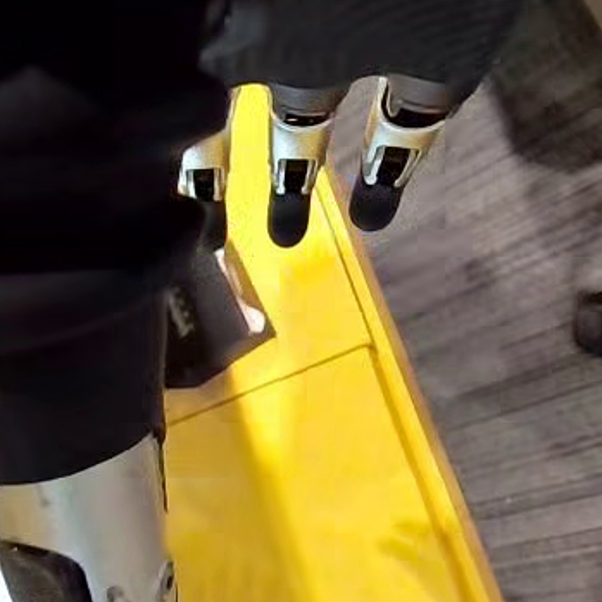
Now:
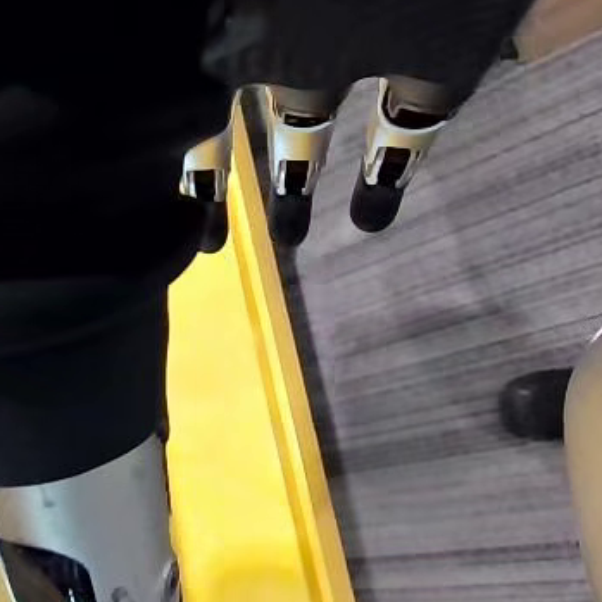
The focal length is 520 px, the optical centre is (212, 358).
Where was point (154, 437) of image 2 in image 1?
on the gripper
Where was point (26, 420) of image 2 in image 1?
on the gripper
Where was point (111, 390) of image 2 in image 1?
on the gripper
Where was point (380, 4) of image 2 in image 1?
on the gripper
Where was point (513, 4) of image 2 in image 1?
on the gripper
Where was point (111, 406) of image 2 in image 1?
on the gripper
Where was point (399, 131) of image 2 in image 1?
on the gripper
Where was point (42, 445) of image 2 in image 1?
on the gripper
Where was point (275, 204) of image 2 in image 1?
on the gripper
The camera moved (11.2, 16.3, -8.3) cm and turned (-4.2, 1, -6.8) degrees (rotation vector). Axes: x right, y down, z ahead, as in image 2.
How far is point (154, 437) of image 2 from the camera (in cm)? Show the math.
Match in image 1: it moves with the camera, so can't triangulate
Depth ≈ 7.0 cm
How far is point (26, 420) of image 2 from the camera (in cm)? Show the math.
Match in image 1: it moves with the camera, so can't triangulate
Depth ≈ 5.7 cm
